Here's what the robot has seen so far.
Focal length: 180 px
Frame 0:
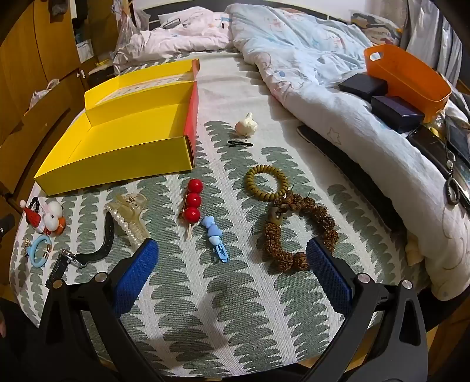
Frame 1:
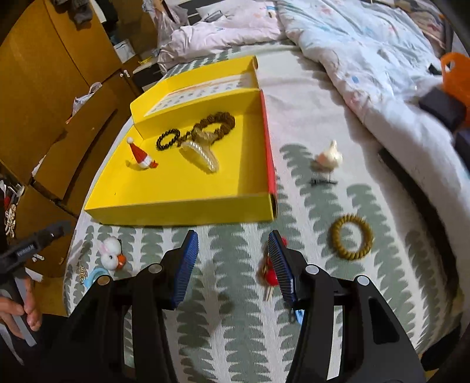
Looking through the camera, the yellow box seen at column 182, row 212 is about 219 millimetres away.
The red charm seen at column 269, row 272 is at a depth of 180 millimetres.
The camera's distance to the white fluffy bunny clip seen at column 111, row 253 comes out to 230 millimetres.
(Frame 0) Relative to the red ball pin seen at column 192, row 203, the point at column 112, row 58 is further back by 910 millimetres.
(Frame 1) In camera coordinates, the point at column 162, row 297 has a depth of 63 millimetres.
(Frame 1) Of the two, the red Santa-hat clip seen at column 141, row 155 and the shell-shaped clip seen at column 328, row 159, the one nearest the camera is the shell-shaped clip.
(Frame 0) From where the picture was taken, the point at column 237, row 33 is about 728 millimetres away.
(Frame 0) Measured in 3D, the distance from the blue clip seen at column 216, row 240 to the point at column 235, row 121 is 243 millimetres.
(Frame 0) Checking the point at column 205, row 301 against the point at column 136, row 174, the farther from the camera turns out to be the point at column 136, row 174.
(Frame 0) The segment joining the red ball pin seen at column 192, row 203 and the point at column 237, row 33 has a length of 1012 millimetres.
